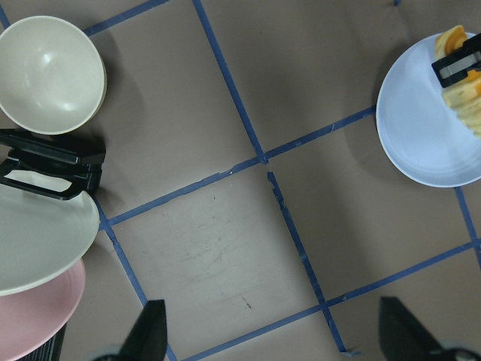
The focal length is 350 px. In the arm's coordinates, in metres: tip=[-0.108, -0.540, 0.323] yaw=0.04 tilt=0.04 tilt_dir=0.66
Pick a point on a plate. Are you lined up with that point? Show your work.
Plate: pixel (426, 142)
Where the gripper would land: (246, 200)
Gap right in the image ≈ 0.252 m
Gap up in the image ≈ 0.077 m
Image right, in the arm's axes = (cos(yaw), sin(yaw)) = (cos(0.04), sin(0.04)) = (0.999, 0.040)
Image up, in the arm's axes = (-sin(yaw), cos(yaw)) = (-0.040, 0.999)
Move = gap right × image right + gap up × image up = 0.252 × (0.999, 0.040) + 0.077 × (-0.040, 0.999) = (0.249, 0.087) m
Goal = tip + move = (-0.108, -0.540) + (0.249, 0.087) = (0.141, -0.453) m
Distance to move = √(0.249² + 0.087²) = 0.264 m
Lined up (within 0.02 m)? 0.264 ≥ 0.02, so no
